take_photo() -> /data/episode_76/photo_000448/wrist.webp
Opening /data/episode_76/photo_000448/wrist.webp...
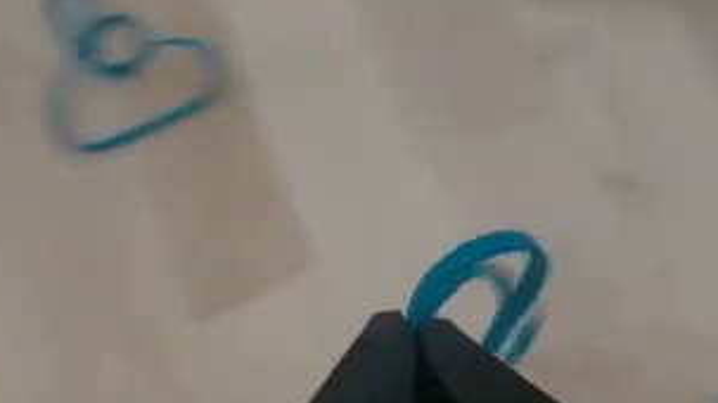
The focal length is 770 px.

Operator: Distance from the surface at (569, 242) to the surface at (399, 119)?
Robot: Approx. 6.9 cm
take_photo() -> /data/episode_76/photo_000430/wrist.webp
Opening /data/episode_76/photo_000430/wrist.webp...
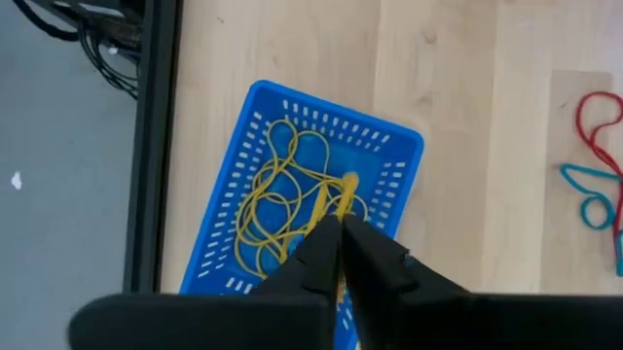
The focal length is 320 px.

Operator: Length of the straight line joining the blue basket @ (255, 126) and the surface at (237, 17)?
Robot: Approx. 10.4 cm
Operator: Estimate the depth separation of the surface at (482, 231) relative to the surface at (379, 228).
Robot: Approx. 4.0 cm
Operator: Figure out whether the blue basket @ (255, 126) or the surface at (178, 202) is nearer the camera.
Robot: The blue basket @ (255, 126)
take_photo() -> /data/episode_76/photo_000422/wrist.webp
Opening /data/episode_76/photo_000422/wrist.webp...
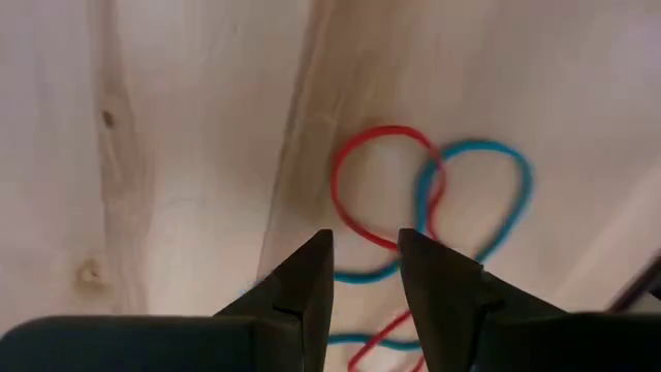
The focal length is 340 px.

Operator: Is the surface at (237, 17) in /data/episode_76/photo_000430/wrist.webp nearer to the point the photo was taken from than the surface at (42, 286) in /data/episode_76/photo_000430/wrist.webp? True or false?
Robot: True
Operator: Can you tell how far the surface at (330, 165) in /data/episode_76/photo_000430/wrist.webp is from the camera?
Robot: Approx. 24.5 cm
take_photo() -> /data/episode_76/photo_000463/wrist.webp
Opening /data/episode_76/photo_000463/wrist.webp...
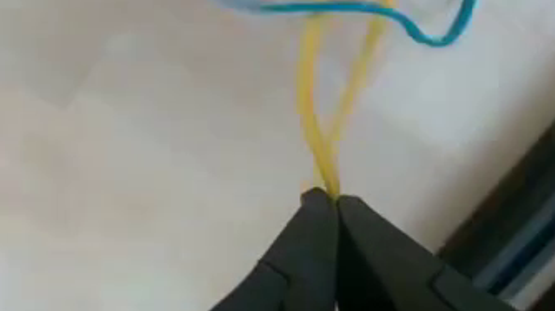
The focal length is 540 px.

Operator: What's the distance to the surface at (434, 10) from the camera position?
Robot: Approx. 15.2 cm
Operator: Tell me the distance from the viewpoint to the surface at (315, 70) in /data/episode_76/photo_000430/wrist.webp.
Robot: Approx. 25.1 cm
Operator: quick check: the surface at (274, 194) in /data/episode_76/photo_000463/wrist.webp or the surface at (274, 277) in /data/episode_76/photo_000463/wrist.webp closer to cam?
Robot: The surface at (274, 277) in /data/episode_76/photo_000463/wrist.webp
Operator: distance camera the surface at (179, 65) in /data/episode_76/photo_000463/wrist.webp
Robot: Approx. 15.0 cm
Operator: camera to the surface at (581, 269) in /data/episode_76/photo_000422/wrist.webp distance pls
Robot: Approx. 15.4 cm
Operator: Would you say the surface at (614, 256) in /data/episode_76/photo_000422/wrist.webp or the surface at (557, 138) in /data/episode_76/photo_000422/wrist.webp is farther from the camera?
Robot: The surface at (614, 256) in /data/episode_76/photo_000422/wrist.webp
